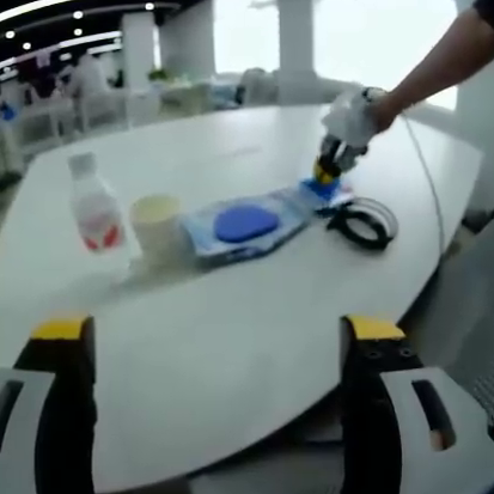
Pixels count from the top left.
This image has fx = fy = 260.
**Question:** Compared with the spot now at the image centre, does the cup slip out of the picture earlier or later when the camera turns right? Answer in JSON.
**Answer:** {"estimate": "earlier"}

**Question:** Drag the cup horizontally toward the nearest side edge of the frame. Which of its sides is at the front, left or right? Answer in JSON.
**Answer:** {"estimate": "left"}

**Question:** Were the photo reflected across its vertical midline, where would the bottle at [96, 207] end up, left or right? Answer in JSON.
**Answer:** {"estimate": "right"}

